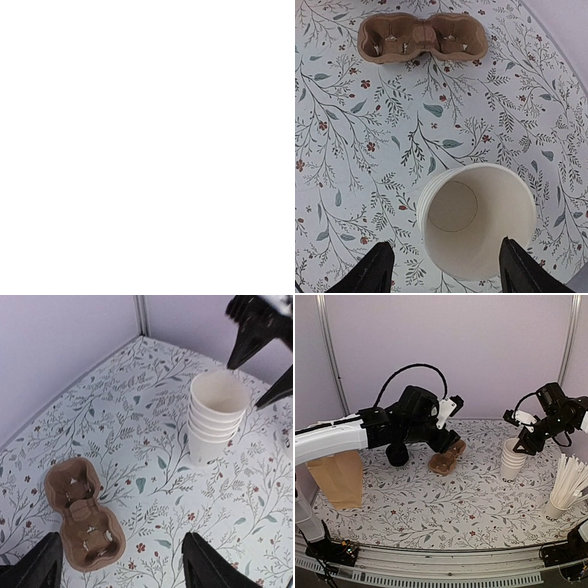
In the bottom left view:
Prompt: The gripper must shift which way to line up with the brown cardboard cup carrier near [84, 514], left or right? Tell me briefly.
Response: Looks like left.

Prompt: tcp to the brown cardboard cup carrier near [84, 514] along the approach axis, how far
(Unit: cm) Tell me briefly.
Response: About 18.3 centimeters along the axis.

